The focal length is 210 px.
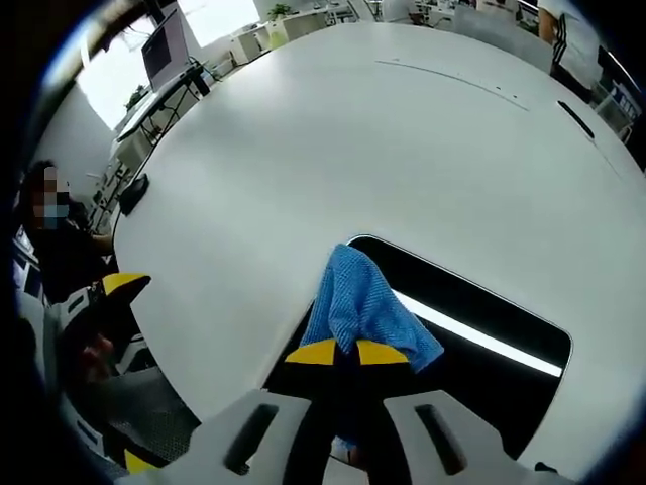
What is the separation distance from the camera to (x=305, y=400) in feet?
0.186

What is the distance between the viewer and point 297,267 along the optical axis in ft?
0.532

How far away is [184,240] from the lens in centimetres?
20.1

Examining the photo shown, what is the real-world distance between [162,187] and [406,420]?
0.419 meters

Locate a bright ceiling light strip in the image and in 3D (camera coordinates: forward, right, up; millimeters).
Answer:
(474, 337), at (112, 95, -63)

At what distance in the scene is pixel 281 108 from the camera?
0.267 m

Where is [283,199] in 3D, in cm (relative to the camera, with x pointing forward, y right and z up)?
(19.1, -4.9, 4.3)

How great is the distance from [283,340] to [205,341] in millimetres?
82

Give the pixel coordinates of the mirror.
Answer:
(459,288)

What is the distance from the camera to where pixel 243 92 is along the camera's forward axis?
34.6 cm

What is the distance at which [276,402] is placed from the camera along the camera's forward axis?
0.054m

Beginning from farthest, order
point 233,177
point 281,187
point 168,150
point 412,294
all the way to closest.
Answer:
point 168,150 > point 233,177 > point 281,187 > point 412,294

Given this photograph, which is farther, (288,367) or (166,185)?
(166,185)

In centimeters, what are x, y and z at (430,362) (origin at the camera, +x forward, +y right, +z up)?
(10.7, 5.8, -7.2)

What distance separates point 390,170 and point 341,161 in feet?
0.158

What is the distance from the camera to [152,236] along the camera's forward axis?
222 millimetres

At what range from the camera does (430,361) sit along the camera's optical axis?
106mm

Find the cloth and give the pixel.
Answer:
(357,298)

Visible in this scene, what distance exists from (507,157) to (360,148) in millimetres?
171

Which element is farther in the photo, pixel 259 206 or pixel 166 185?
pixel 166 185
